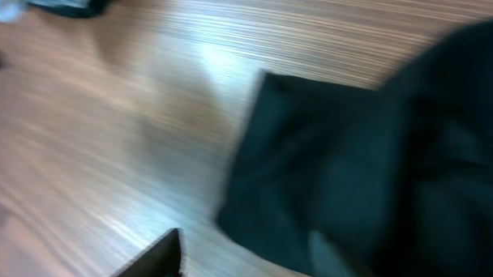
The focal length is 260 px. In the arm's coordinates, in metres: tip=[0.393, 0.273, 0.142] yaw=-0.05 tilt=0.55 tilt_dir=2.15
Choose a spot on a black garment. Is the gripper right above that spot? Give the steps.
Black garment: pixel (426, 173)
Going straight down, the gripper lands at: (306, 190)
Gap right in the picture ≈ 0.083 m
Gap up in the picture ≈ 0.016 m
Picture right, in the arm's axes = (cos(yaw), sin(yaw)) = (cos(-0.05), sin(-0.05)) = (0.999, -0.050)
Picture up, in the arm's axes = (-sin(yaw), cos(yaw)) = (0.050, 0.999)
Move = gap right × picture right + gap up × picture up = 0.083 × (0.999, -0.050) + 0.016 × (0.050, 0.999) = (0.084, 0.012) m
Target = tip + move = (0.393, 0.273) + (0.084, 0.012) = (0.477, 0.285) m
Length of the move = √(0.084² + 0.012²) = 0.085 m
Lined up (within 0.02 m)? 0.085 ≥ 0.02, so no
